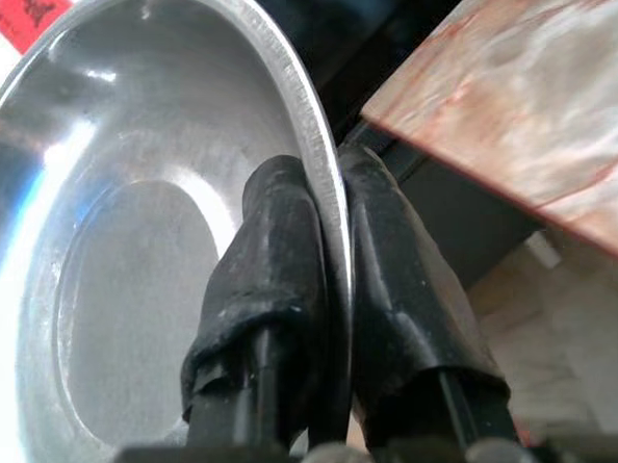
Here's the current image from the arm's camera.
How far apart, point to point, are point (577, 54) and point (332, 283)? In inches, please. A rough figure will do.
16
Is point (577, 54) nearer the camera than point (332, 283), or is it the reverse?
point (332, 283)
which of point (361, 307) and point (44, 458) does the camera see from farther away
point (44, 458)
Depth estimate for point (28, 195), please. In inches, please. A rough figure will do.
7
